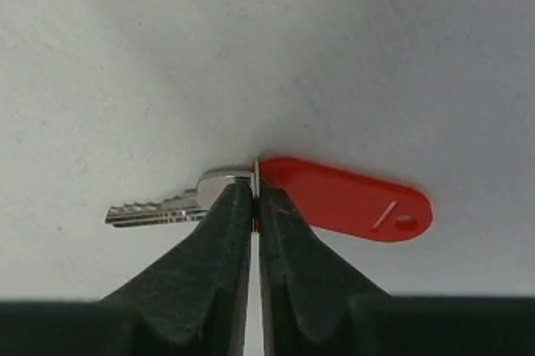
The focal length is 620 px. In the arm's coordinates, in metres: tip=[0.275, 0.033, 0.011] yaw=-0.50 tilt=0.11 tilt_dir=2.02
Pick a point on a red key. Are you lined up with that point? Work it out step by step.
Red key: pixel (338, 199)
Spot straight below the gripper: (257, 170)
Gap right in the image: about 0.021 m
Gap up in the image: about -0.005 m
Image right, in the arm's axes = (cos(yaw), sin(yaw)) = (cos(-0.50), sin(-0.50)) = (0.878, -0.479)
Image up, in the arm's axes = (-sin(yaw), cos(yaw)) = (0.479, 0.878)
Move = gap right * image right + gap up * image up = 0.021 * (0.878, -0.479) + (-0.005) * (0.479, 0.878) = (0.016, -0.014) m
Target = tip + move = (0.275, 0.033) + (0.016, -0.014) = (0.291, 0.019) m
Distance to move = sqrt(0.016^2 + (-0.014)^2) = 0.021 m
Lined up (within 0.02 m)? 0.021 >= 0.02, so no
